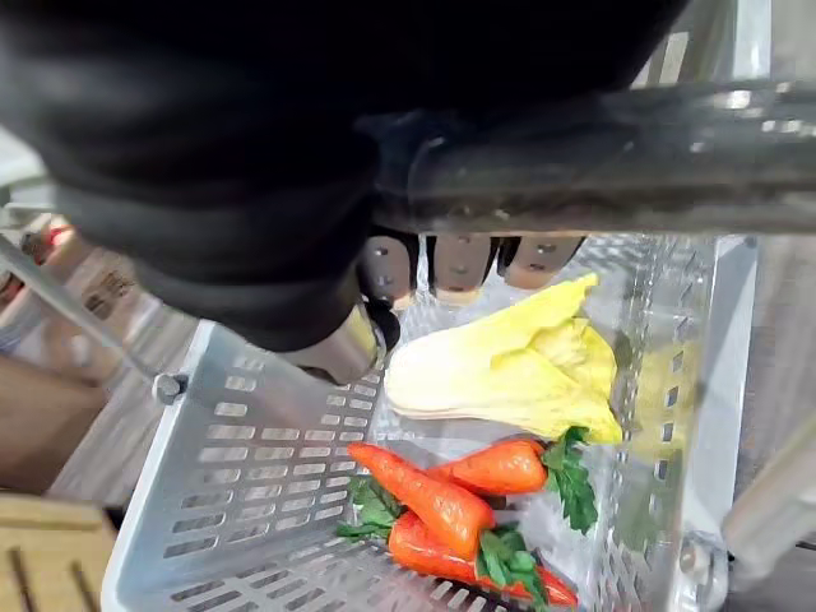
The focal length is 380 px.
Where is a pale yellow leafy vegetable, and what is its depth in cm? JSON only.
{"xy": [551, 375], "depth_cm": 30.1}
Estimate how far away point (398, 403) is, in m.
0.357
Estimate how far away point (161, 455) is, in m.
0.222
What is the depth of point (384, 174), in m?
0.067
